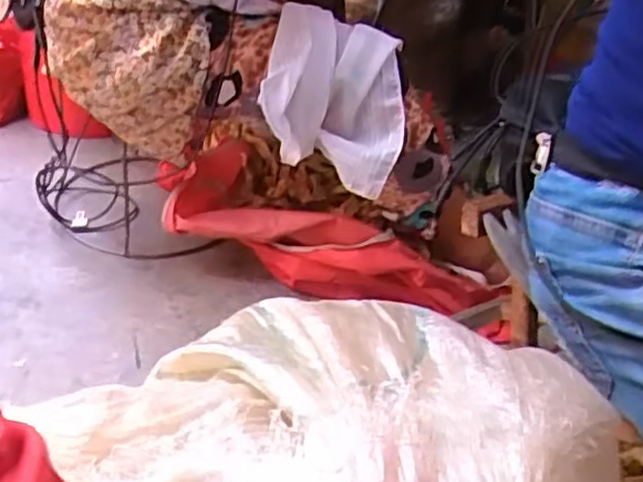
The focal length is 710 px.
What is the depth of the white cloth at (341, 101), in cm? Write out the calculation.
Edge pixels: (358, 24), (359, 196)
True size ≈ 24.4 cm
Size in pixels = √((359 - 358)² + (196 - 24)²) = 172 px
Depth = focal length × true size / size in pixels = 710 × 24.4 / 172 = 100.7 cm
